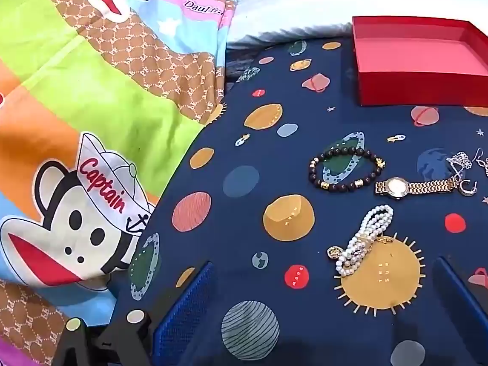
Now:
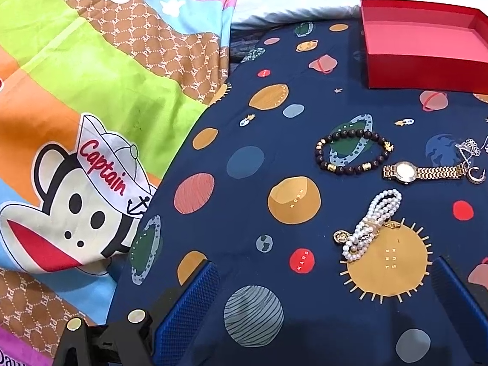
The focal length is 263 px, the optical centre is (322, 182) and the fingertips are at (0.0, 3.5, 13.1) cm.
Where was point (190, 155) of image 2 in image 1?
[187, 174]
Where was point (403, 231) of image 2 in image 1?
[395, 246]
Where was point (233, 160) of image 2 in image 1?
[229, 179]
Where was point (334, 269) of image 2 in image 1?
[328, 284]
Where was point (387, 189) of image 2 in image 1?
[379, 205]
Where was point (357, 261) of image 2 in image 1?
[350, 276]
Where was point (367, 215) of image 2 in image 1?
[360, 231]
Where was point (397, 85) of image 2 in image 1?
[388, 102]
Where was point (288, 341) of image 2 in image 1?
[283, 355]
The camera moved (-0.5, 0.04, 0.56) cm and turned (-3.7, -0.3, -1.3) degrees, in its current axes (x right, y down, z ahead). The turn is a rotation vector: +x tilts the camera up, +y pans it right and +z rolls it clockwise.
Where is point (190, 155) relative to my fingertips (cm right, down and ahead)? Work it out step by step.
Match in image 1: (187, 174)
Lens distortion: too large to triangulate
Estimated depth ~ 27.7 cm
Right of the camera ~ -15.4 cm
Down from the camera ~ -3.2 cm
Offset = (right, down, depth) - fingertips = (-15.4, -3.2, 27.7) - (0.0, 3.5, 13.1) = (-15.4, -6.7, 14.6) cm
Would closing now pinch that exact spot? no
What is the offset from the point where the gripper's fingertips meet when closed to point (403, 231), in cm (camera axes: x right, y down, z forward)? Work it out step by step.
Match in image 1: (395, 246)
Lens distortion: small
With the camera's turn undone = (395, 246) rotated by (3.7, 0.3, 1.3) degrees = (394, 230)
Shift in x = 394 - 403 = -9 px, too small to triangulate
Estimated depth ~ 19.8 cm
Right of the camera ~ 6.3 cm
Down from the camera ~ 3.9 cm
Offset = (right, down, depth) - fingertips = (6.3, 3.9, 19.8) - (0.0, 3.5, 13.1) = (6.3, 0.4, 6.7) cm
Would closing now pinch that exact spot? no
